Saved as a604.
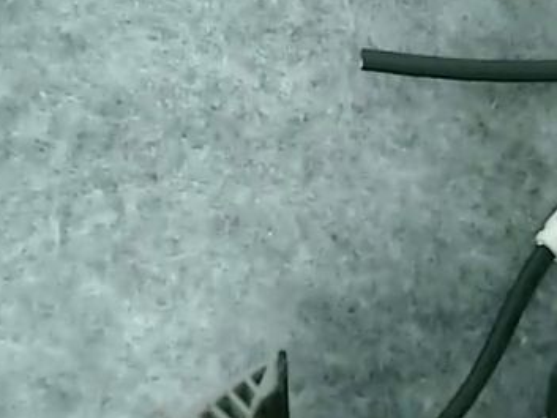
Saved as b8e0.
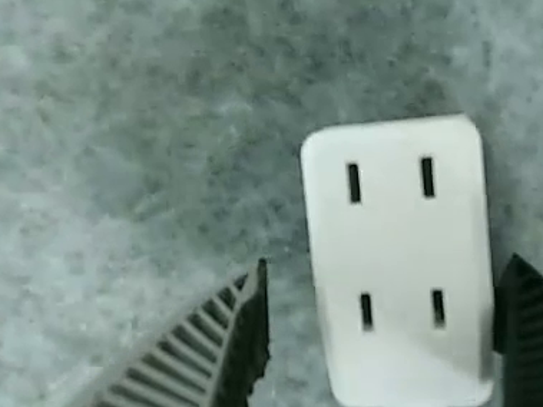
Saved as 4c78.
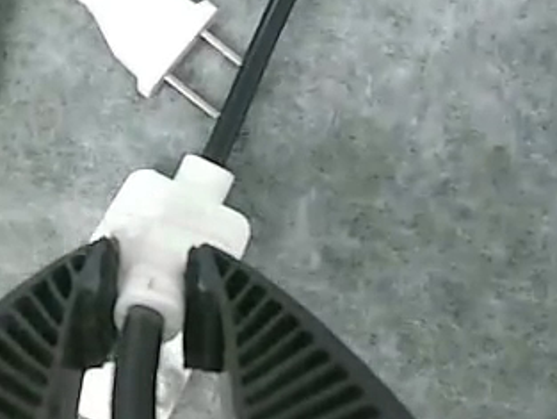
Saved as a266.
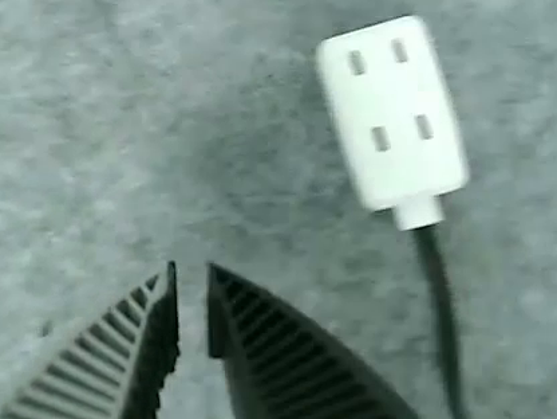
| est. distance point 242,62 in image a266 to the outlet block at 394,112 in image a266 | 4.1 cm |
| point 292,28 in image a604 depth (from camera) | 14.5 cm |
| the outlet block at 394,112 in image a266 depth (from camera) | 15.2 cm |
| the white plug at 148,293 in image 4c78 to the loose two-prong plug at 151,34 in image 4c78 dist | 7.2 cm |
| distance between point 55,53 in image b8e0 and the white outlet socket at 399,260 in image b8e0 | 6.7 cm |
